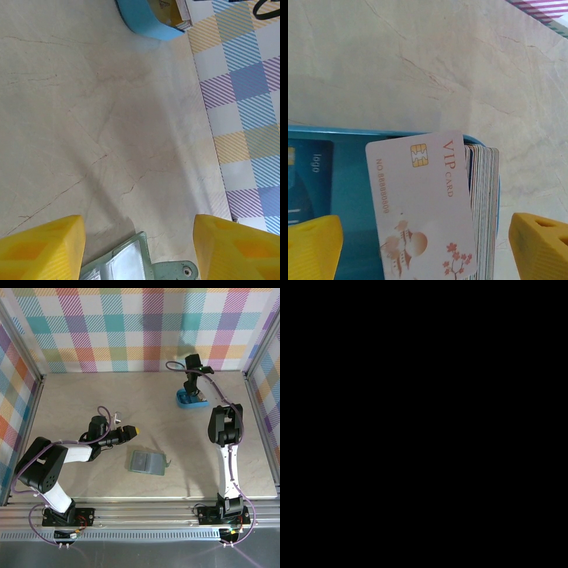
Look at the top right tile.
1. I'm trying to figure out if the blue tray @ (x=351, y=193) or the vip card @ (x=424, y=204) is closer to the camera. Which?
the vip card
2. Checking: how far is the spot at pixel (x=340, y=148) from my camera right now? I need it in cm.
15.2 cm or so.
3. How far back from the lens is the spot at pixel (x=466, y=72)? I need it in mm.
202 mm from the camera.
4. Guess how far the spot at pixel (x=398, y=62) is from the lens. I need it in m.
Estimated at 0.174 m.
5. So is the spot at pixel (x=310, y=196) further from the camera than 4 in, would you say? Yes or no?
Yes
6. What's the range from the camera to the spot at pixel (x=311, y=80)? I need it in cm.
Somewhere near 14.7 cm.
